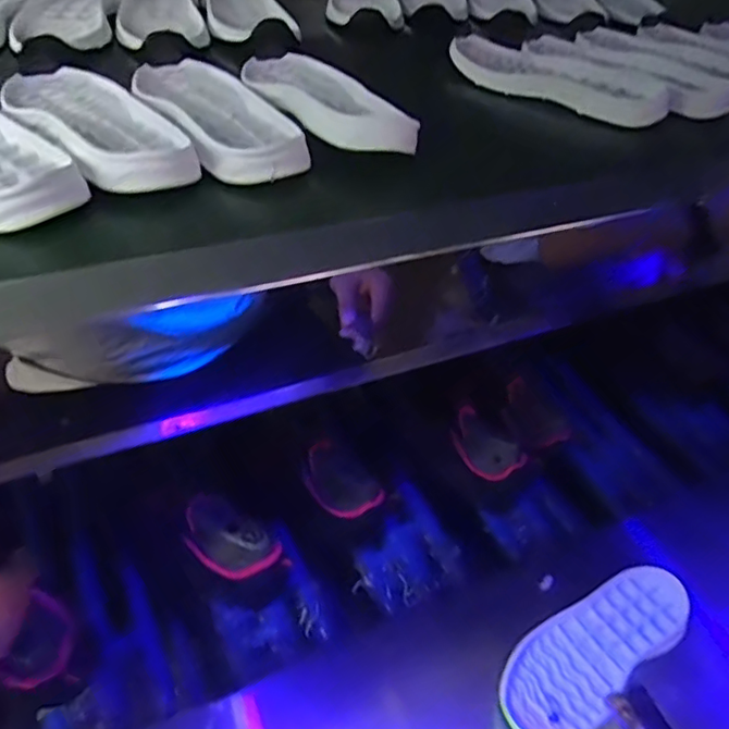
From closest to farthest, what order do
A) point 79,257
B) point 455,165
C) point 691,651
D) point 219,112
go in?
point 79,257
point 219,112
point 455,165
point 691,651

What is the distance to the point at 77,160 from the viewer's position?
372 millimetres

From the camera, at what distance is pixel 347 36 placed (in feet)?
2.318

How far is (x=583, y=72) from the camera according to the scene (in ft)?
1.927

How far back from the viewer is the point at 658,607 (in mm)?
563

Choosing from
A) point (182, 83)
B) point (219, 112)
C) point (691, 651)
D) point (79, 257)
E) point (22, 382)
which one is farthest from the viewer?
point (691, 651)

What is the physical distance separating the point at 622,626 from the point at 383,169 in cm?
43.0

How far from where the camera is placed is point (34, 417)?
3.233 feet

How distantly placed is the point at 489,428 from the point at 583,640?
0.226 m

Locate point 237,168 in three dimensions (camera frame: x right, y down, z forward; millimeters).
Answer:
(-78, -122, 395)

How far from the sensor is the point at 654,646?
53.4 cm

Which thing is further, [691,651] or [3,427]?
[691,651]

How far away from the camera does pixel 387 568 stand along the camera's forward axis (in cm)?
62.4

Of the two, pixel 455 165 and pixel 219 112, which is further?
pixel 455 165

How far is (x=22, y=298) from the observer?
1.117ft

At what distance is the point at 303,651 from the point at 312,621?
0.088 ft

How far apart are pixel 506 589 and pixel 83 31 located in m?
0.690

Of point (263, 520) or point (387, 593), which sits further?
point (263, 520)

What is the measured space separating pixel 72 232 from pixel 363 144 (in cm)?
19.2

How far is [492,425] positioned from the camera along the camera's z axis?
0.697m

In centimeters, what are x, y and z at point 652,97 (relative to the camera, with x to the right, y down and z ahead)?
(25.4, -23.6, 55.8)

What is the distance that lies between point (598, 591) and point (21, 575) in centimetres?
46.6

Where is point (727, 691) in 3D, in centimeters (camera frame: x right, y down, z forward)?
(61.5, 55.4, 107.5)
